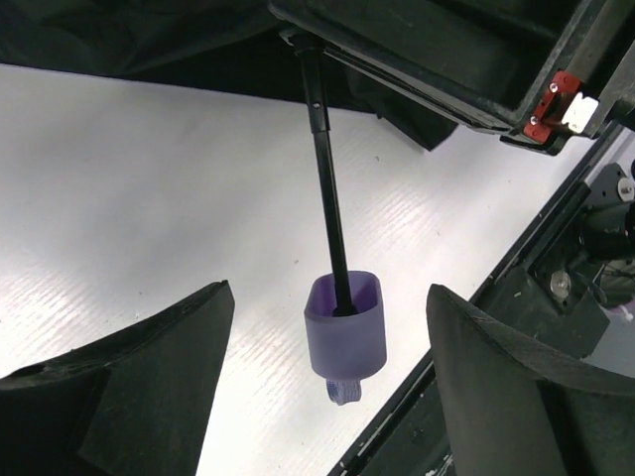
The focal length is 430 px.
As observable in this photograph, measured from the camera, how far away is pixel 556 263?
1.460ft

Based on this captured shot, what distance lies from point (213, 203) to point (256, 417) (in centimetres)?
16.9

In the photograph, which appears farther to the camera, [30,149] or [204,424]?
[30,149]

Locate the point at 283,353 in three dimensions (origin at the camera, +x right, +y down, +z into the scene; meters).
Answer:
(-0.027, 0.093, 0.346)

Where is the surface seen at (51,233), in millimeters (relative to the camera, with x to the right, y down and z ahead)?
(-181, -3, 303)

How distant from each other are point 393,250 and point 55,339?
0.878 feet

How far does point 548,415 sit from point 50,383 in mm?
73

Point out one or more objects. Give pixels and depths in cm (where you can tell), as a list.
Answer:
- handle (344, 332): 15.0 cm
- black shaft (326, 189)

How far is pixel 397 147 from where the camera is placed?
0.402 metres

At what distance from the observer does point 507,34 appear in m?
0.116

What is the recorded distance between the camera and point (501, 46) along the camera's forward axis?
0.117m

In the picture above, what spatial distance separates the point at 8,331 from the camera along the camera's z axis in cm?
28.9

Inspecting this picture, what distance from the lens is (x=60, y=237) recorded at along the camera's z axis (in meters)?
0.304

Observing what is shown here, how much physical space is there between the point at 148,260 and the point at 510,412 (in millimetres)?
294

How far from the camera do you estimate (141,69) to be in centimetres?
32.3

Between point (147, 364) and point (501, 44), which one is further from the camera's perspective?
point (501, 44)

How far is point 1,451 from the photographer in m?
0.058

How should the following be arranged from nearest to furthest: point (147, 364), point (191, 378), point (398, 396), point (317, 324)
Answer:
point (147, 364), point (191, 378), point (317, 324), point (398, 396)
